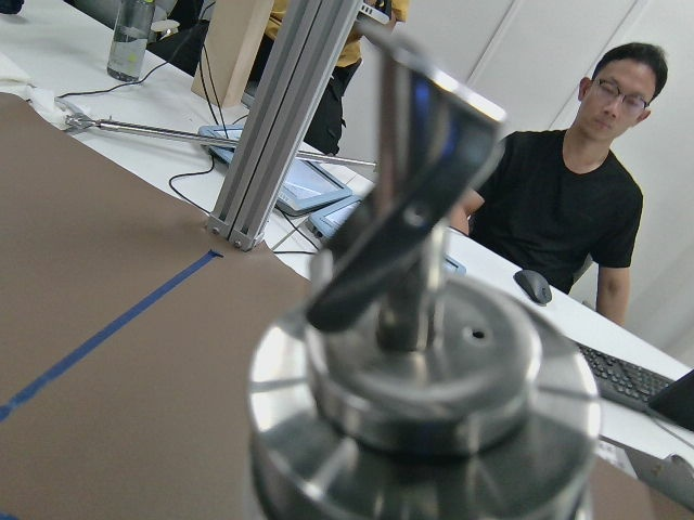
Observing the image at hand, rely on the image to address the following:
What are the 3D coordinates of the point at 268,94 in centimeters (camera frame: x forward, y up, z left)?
(53.8, 17.6, 8.6)

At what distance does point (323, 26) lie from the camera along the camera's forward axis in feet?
1.629

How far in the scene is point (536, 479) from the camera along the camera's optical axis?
0.371 feet

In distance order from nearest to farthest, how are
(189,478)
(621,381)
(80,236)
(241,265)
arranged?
(189,478)
(80,236)
(241,265)
(621,381)

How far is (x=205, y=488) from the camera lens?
381mm

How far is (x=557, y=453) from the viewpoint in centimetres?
11.8

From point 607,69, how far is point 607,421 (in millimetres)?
944

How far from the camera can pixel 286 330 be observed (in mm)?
157

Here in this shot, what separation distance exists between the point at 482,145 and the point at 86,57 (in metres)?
1.293

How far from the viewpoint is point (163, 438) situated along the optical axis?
1.302ft

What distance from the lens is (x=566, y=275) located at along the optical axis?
157.6 centimetres

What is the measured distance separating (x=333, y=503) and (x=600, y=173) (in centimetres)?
155.5

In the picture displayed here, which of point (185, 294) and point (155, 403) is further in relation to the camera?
point (185, 294)

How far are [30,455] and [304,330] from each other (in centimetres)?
30.5

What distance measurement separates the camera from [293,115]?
54.1 cm

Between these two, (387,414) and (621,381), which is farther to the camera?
(621,381)

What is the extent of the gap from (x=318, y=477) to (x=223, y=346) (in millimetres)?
402

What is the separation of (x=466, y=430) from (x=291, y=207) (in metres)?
0.859

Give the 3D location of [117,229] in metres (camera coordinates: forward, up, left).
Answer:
(0.568, 0.033, 0.261)

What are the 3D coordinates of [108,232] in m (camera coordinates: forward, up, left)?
(0.556, 0.029, 0.266)

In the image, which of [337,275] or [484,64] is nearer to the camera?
[337,275]

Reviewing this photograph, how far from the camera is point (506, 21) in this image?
2.159 meters

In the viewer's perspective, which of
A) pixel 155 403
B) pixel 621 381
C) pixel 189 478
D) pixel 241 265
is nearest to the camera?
pixel 189 478
